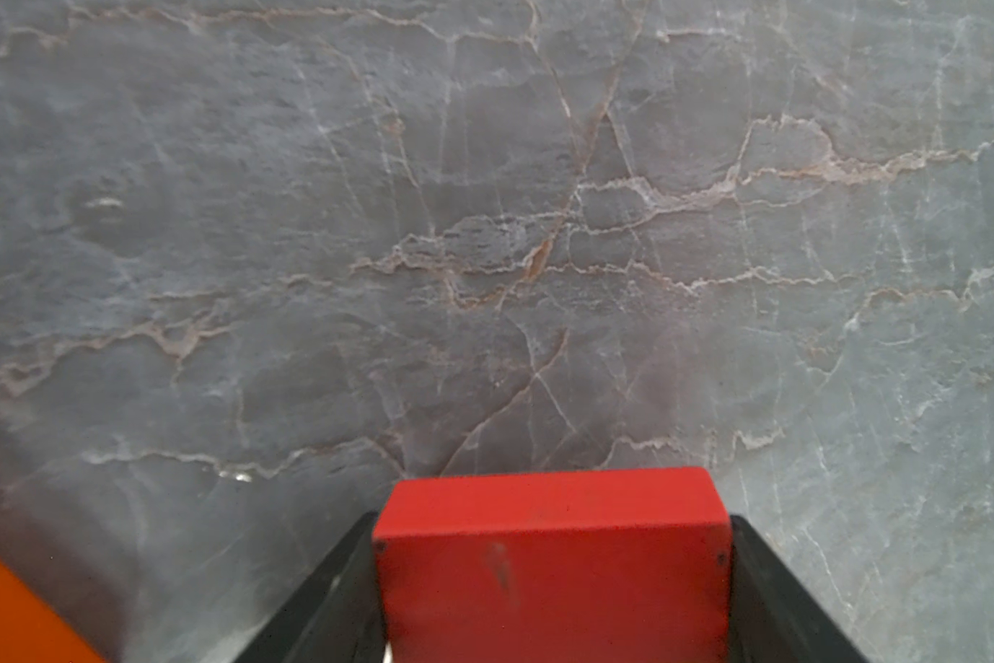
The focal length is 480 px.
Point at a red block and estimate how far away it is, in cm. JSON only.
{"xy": [537, 572], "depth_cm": 8.0}
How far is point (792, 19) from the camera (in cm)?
12.4
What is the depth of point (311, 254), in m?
0.095
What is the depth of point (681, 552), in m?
0.079
